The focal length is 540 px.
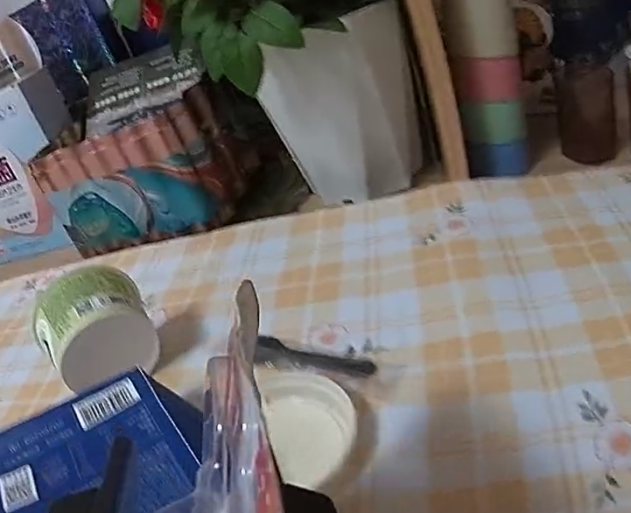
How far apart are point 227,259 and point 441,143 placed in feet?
0.73

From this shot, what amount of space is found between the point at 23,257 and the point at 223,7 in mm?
500

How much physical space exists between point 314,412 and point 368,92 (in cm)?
29.3

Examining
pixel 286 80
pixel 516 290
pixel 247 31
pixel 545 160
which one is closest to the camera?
pixel 516 290

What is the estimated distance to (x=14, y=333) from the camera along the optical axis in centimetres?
46.3

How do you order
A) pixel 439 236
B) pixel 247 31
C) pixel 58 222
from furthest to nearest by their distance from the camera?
1. pixel 58 222
2. pixel 439 236
3. pixel 247 31

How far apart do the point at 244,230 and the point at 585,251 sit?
0.30 metres

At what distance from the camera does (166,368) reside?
36.3 cm

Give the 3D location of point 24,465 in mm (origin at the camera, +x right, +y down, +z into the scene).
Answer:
(-153, 112, 243)

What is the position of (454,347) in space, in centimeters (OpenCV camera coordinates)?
(8.5, 5.2, 31.6)

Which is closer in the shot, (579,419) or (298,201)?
(579,419)

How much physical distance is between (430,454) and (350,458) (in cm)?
4.2

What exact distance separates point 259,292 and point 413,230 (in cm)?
13.4

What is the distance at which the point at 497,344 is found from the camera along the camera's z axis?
0.31 m

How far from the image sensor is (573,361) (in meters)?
0.28

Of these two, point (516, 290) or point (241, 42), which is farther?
point (241, 42)

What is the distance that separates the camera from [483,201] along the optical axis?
44.3 cm

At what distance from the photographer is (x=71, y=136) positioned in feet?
2.04

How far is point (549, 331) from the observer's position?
30.6 centimetres

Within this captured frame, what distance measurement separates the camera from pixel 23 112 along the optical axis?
0.57 m

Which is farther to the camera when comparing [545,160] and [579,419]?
[545,160]

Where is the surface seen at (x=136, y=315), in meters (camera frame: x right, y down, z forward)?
(-0.115, 0.037, 0.331)

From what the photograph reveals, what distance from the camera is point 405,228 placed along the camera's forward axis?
0.44m
